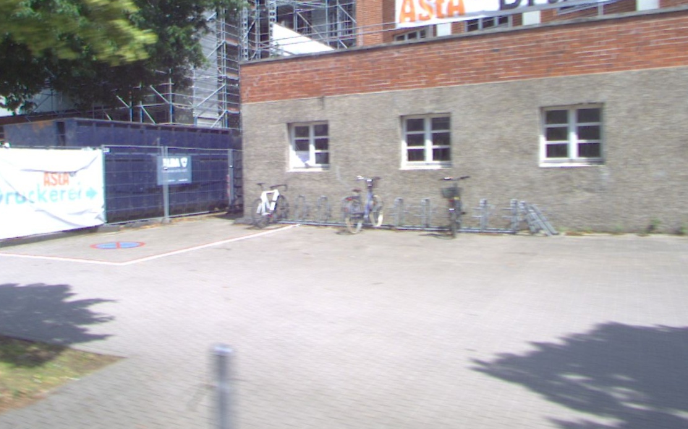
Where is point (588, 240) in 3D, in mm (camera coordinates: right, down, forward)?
(4376, 434, 11692)

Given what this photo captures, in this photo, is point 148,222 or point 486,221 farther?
point 148,222

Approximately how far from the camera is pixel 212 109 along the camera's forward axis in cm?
3427

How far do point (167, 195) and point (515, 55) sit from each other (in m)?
9.15

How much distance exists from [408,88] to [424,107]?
0.59 m

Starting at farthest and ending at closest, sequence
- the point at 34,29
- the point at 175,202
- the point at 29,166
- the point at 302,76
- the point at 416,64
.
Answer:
the point at 175,202, the point at 302,76, the point at 416,64, the point at 29,166, the point at 34,29

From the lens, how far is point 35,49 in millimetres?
4503

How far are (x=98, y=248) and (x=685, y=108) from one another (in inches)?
439

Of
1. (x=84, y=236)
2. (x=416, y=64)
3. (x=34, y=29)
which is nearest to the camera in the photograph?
(x=34, y=29)

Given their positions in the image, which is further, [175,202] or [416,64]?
[175,202]

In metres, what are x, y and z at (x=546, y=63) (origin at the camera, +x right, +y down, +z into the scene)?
(4.06, -2.95, 12.77)

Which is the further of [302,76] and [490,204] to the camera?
[302,76]

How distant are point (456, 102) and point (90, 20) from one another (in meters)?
10.4

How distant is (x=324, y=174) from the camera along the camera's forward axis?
1488 centimetres

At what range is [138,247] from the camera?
1109cm

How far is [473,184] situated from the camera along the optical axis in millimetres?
13514

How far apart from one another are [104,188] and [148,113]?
18.7 metres

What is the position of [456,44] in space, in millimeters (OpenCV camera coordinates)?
(2418, -3578, 13441)

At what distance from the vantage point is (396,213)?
44.5 ft

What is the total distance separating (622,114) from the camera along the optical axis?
12324 millimetres

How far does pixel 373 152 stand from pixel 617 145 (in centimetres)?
494

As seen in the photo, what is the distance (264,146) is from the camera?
50.7 feet

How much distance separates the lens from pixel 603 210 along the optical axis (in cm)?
1258
